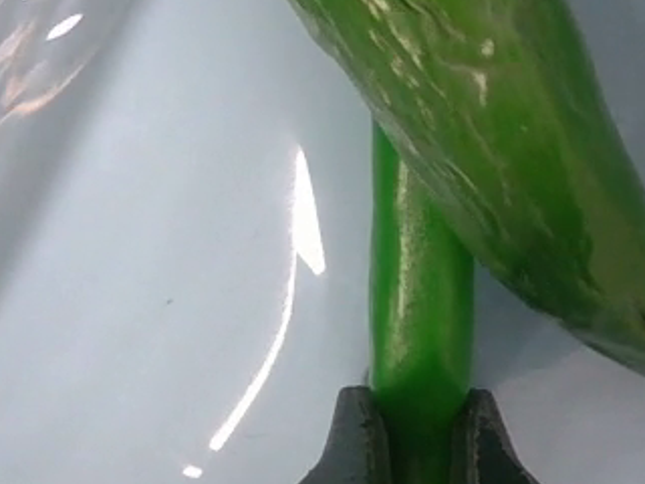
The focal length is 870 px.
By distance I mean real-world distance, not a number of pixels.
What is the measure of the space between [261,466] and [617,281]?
0.09 meters

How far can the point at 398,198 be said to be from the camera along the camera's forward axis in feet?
0.40

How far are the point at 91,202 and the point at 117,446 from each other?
0.160 feet

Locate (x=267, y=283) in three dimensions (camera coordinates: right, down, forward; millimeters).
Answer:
(-9, 7, 150)

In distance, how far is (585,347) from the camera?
0.15 metres

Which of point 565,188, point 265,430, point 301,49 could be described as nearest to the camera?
point 565,188

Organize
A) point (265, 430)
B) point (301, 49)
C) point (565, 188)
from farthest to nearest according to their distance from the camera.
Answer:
1. point (265, 430)
2. point (301, 49)
3. point (565, 188)

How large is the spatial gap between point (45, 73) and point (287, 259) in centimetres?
4.7

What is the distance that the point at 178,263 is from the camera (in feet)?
0.50

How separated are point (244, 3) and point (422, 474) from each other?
0.07 meters

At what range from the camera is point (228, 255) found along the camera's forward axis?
149 mm

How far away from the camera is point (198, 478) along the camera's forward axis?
16.8 cm

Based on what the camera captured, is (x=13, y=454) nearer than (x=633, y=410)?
No

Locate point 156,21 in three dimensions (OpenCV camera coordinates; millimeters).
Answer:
(-24, -32, 137)

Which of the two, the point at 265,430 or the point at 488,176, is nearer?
the point at 488,176

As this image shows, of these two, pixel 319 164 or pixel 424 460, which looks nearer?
pixel 424 460

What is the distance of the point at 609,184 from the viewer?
0.10 metres

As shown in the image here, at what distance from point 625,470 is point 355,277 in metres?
0.06

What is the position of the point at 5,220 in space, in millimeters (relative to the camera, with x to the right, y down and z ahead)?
(-52, -3, 153)

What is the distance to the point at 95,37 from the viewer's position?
139 millimetres

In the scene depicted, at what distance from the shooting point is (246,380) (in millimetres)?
158

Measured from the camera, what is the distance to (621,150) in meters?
0.10

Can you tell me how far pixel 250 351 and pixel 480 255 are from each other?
0.06 m
